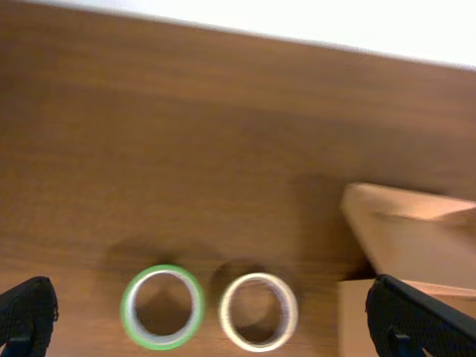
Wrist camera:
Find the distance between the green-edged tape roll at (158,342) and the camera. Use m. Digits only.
0.353
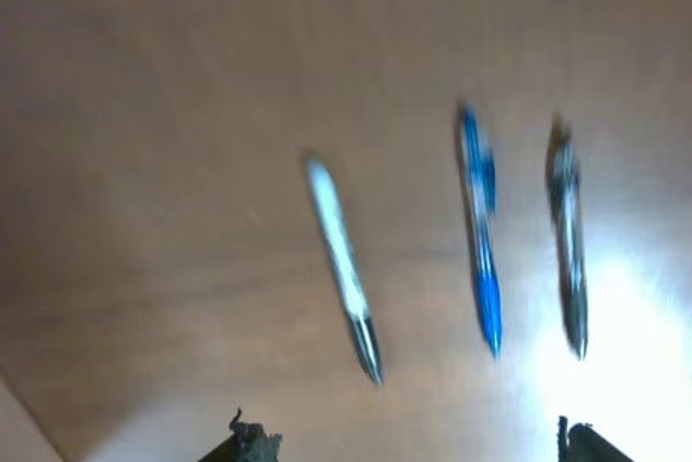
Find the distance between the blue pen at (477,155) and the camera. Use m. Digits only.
0.261
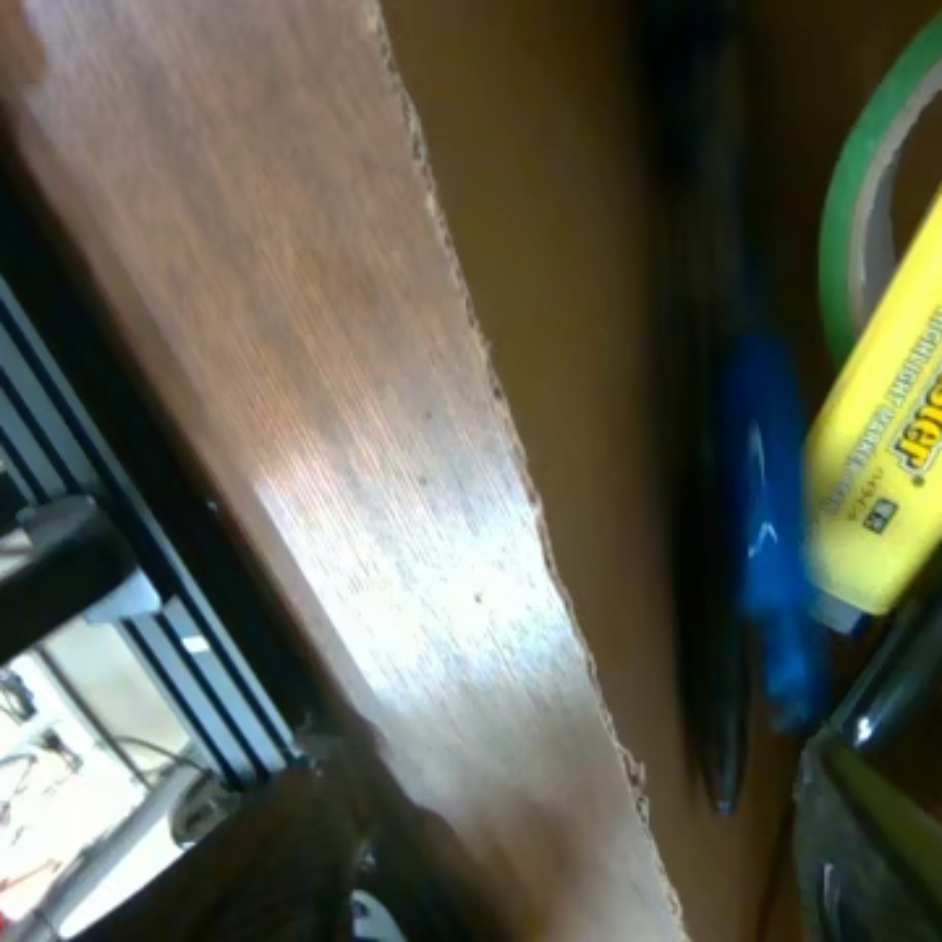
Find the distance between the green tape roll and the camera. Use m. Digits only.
0.123
